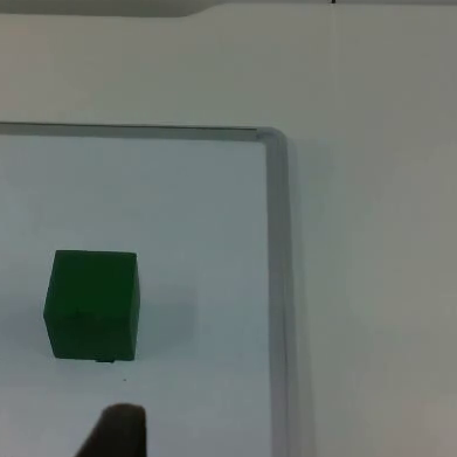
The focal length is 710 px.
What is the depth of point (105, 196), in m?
0.533
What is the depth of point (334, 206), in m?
0.523
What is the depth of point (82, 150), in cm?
56.6
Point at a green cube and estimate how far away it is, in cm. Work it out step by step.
Pixel: (90, 316)
Opposite edges: (89, 359), (94, 253)
Size in the image = √((94 - 89)² + (359 - 253)²) = 106 px
Physical size ≈ 6.5 cm
Depth = focal length × physical size / size in the image = 710 × 6.5 / 106 = 43.5 cm
